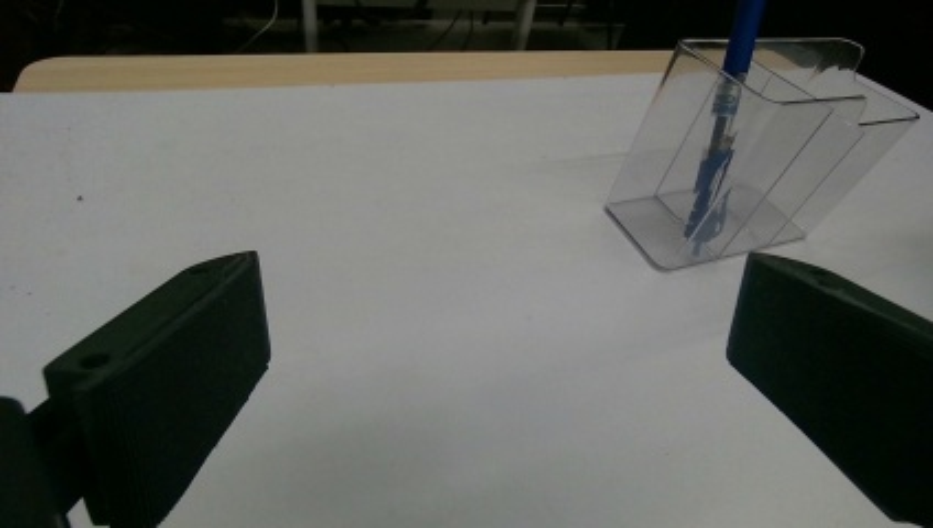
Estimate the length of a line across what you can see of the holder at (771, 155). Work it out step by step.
True size ~ 16.1 cm
Edges: (635, 245), (842, 38)
Size in pixels = sqrt((842 - 635)**2 + (245 - 38)**2) = 293 px
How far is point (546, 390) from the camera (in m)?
0.203
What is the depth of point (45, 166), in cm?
25.1
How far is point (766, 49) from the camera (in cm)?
24.9
